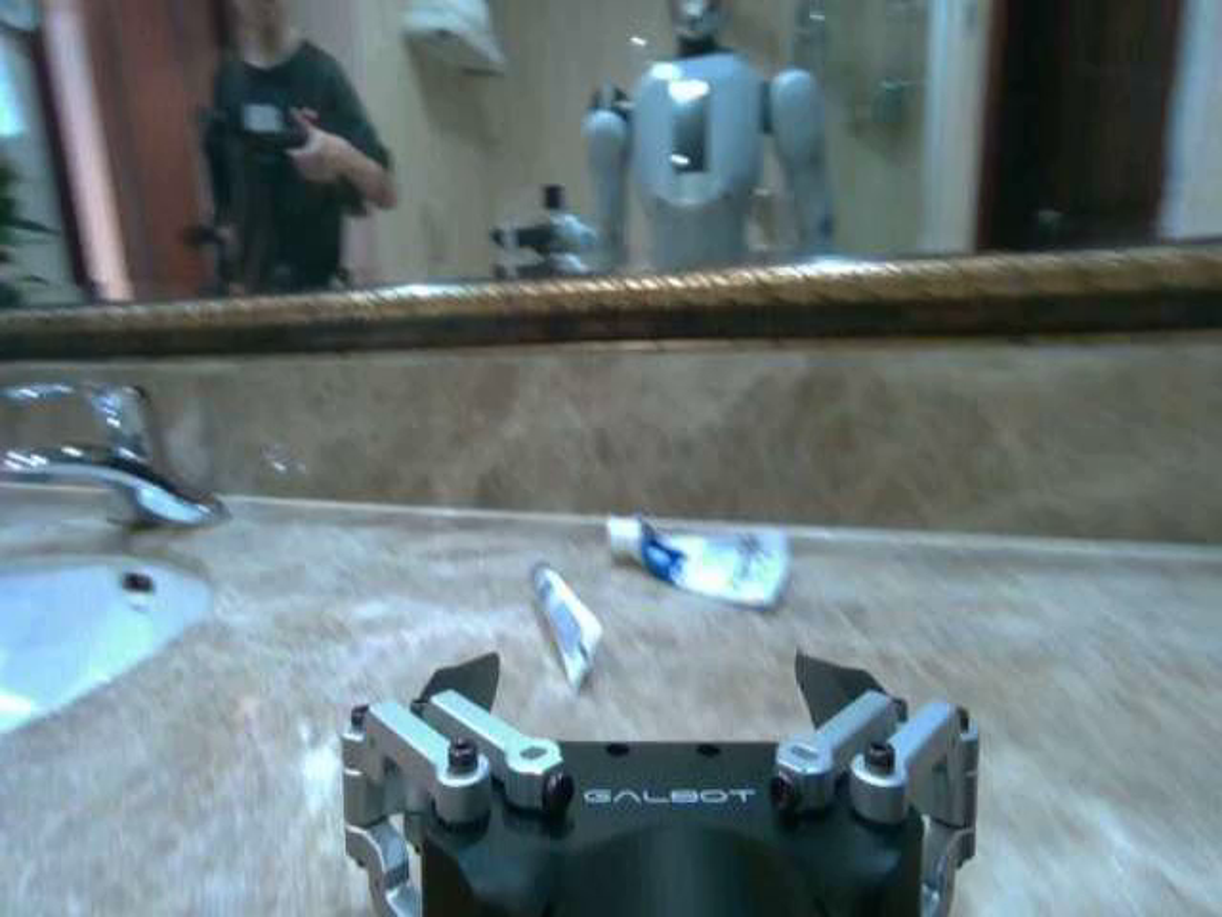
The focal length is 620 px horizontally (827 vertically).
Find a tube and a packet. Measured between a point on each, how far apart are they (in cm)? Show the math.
Tube: pixel (566, 621), depth ≈ 37.6 cm
Packet: pixel (701, 560), depth ≈ 44.5 cm
Offset across the image ≈ 9.4 cm
Depth offset = 44.5 - 37.6 = 6.9 cm
Straight-line distance = √(offset across the image² + depth offset²) = √(9.4² + 6.9²) = 11.7 cm
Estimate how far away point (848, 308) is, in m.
0.465
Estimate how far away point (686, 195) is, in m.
1.153
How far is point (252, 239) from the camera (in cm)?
150.4
